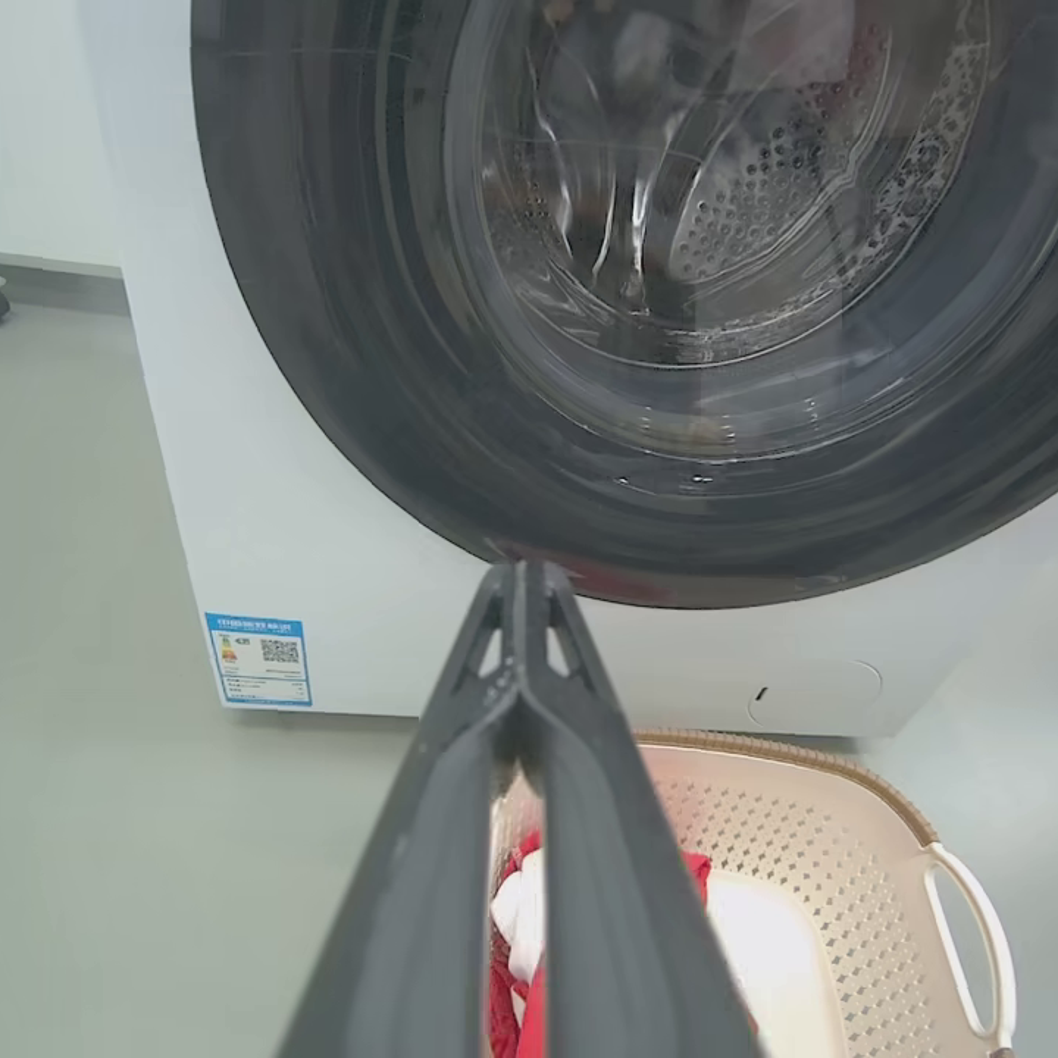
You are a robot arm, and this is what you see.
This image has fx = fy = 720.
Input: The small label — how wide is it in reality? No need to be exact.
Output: 7 cm.
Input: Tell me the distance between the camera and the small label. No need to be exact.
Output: 54 cm.
